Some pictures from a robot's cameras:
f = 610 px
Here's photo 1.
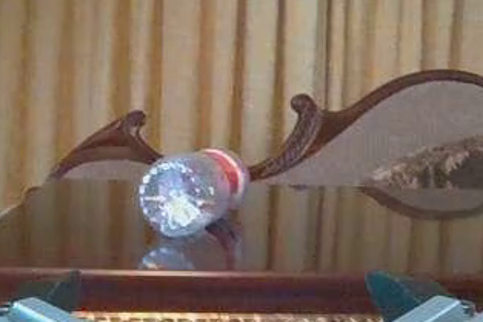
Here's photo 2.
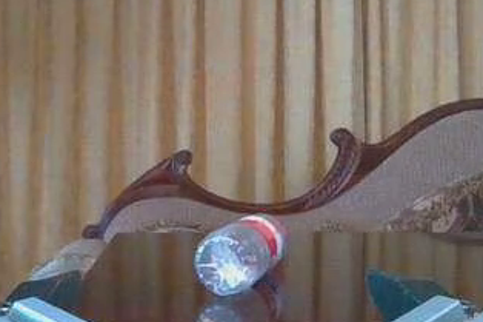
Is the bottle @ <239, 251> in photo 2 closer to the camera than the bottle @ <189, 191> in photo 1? no
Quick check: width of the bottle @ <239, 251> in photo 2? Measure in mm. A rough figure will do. 63
